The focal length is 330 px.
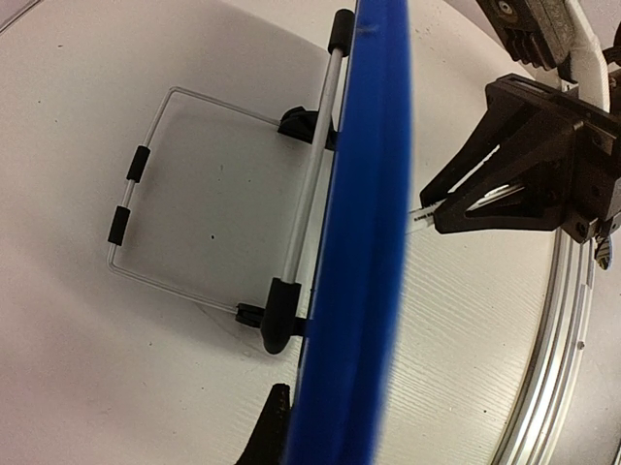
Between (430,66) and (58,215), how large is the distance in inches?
16.79

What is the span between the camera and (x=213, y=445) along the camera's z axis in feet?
0.642

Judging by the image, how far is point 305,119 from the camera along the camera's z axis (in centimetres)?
26.2

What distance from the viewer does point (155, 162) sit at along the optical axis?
240 mm

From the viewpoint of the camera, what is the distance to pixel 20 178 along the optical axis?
203 millimetres

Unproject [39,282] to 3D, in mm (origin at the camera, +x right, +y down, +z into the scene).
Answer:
(-197, 42, 191)

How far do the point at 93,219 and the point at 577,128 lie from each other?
305 mm

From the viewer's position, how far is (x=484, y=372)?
0.876ft

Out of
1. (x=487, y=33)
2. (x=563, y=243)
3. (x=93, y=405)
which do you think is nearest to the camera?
(x=93, y=405)

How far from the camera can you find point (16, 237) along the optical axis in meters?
0.192

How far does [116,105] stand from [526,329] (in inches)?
18.38

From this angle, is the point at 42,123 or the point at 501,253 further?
the point at 501,253

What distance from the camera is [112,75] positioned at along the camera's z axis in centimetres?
24.8

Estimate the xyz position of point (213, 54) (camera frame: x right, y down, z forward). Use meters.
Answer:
(-0.085, -0.166, 0.281)

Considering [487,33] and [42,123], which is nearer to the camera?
[42,123]

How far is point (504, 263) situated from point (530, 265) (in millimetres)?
50

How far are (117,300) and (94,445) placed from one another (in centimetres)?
11.4

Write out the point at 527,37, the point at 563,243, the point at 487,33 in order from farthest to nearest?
the point at 487,33, the point at 563,243, the point at 527,37

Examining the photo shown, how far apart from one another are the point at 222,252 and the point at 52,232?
137 mm

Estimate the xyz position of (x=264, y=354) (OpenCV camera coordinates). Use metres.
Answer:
(-0.027, 0.092, 0.225)

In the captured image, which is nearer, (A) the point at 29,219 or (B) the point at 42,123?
(A) the point at 29,219

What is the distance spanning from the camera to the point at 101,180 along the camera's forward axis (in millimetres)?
224

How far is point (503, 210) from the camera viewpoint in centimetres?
14.9
